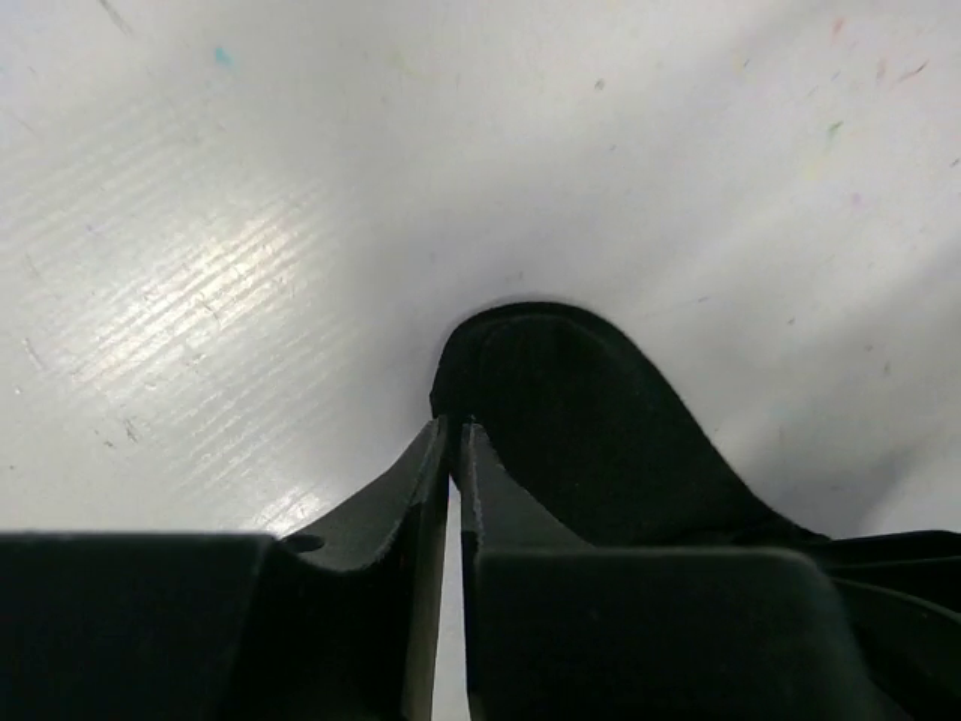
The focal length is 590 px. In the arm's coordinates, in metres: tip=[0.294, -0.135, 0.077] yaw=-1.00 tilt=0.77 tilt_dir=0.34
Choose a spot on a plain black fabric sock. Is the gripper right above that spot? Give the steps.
Plain black fabric sock: at (589, 427)
Spot straight below the gripper: (423, 387)
Offset right in the picture: about 0.064 m
Offset up in the picture: about -0.016 m
Picture right, in the arm's axes = (cos(yaw), sin(yaw)) = (cos(-1.00), sin(-1.00)) = (0.540, -0.841)
Picture up, in the arm's axes = (-sin(yaw), cos(yaw)) = (0.841, 0.540)
Move = offset right * picture right + offset up * picture up = 0.064 * (0.540, -0.841) + (-0.016) * (0.841, 0.540) = (0.021, -0.062) m
Goal = tip + move = (0.294, -0.135) + (0.021, -0.062) = (0.315, -0.197) m
Distance to move = sqrt(0.021^2 + (-0.062)^2) = 0.065 m
Lined up (within 0.02 m)? 0.065 >= 0.02, so no
